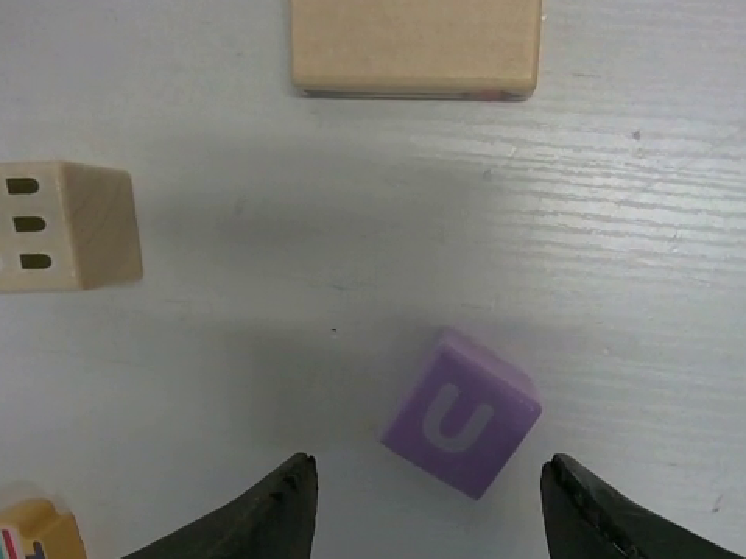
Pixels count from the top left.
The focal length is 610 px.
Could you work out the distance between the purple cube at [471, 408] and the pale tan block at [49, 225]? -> 11 cm
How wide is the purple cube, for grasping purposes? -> 3 cm
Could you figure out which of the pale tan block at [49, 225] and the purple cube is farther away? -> The purple cube
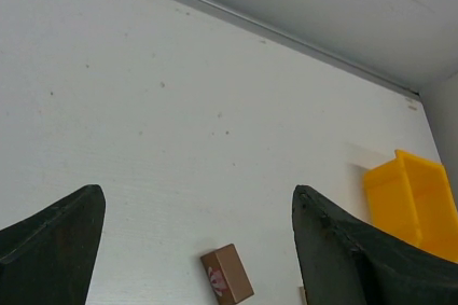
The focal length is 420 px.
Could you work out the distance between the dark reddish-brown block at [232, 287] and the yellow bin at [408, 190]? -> 31 cm
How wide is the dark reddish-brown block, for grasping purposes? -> 4 cm
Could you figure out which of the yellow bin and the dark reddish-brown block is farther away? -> The yellow bin
